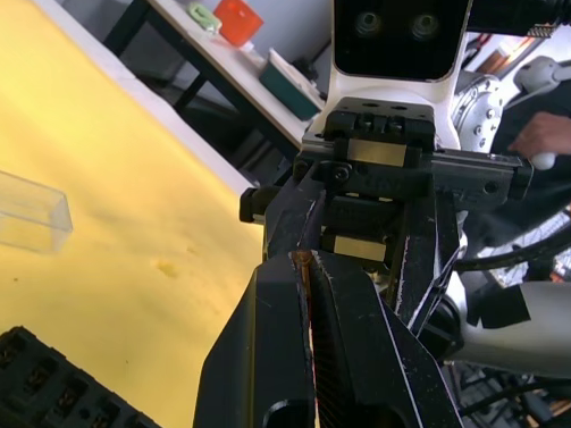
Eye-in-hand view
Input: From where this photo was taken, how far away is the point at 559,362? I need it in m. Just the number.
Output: 0.32
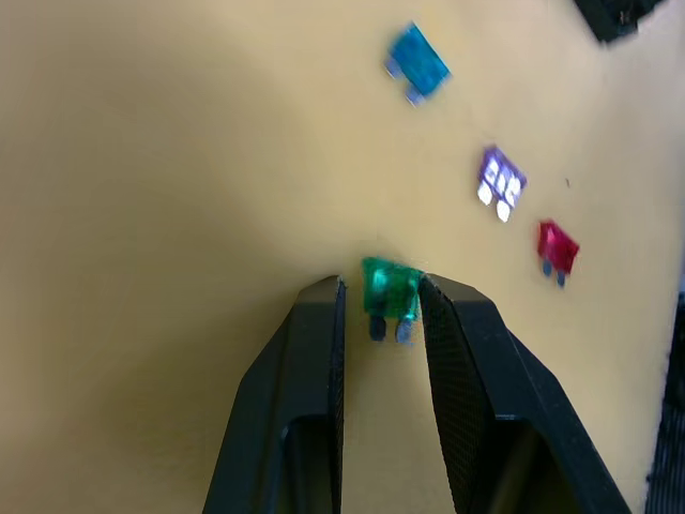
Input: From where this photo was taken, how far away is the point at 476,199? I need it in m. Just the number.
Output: 0.13
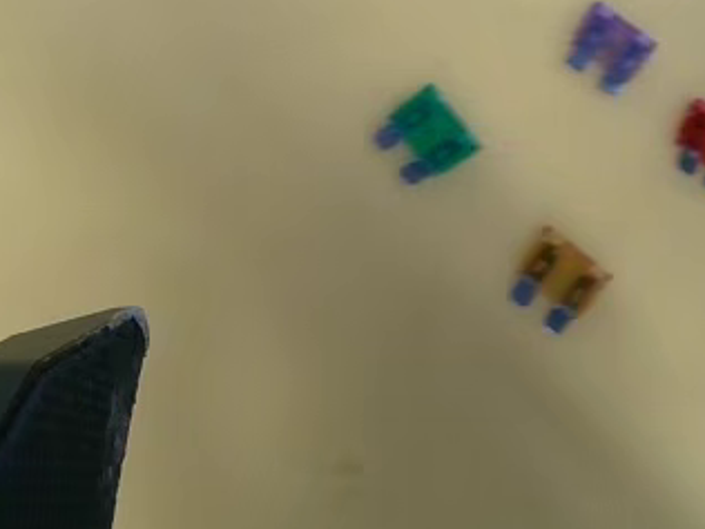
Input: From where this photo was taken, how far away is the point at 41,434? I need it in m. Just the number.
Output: 0.07
